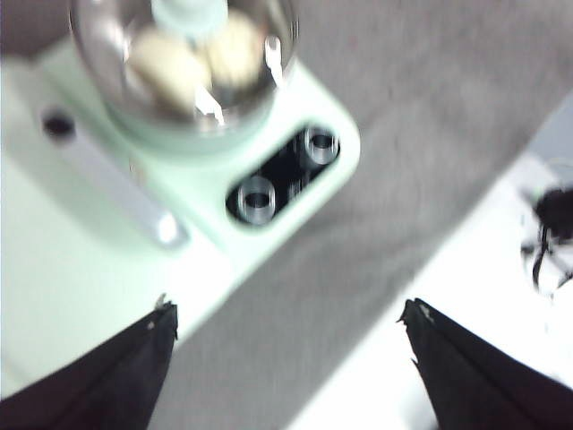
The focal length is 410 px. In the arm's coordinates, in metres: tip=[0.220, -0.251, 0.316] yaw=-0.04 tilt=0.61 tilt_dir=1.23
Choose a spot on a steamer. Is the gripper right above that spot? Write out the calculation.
Steamer: at (183, 81)
Spot straight below the gripper: (235, 308)
Gap right in the picture ≈ -0.049 m
Gap up in the picture ≈ 0.160 m
Picture right, in the arm's axes = (cos(yaw), sin(yaw)) = (cos(-0.04), sin(-0.04)) = (0.999, -0.040)
Picture up, in the arm's axes = (-sin(yaw), cos(yaw)) = (0.040, 0.999)
Move = gap right × picture right + gap up × picture up = -0.049 × (0.999, -0.040) + 0.160 × (0.040, 0.999) = (-0.043, 0.162) m
New position = tip + move = (0.220, -0.251) + (-0.043, 0.162) = (0.177, -0.089) m
Distance to move = √((-0.043)² + 0.162²) = 0.168 m
Lined up (within 0.02 m)? 0.168 ≥ 0.02, so no
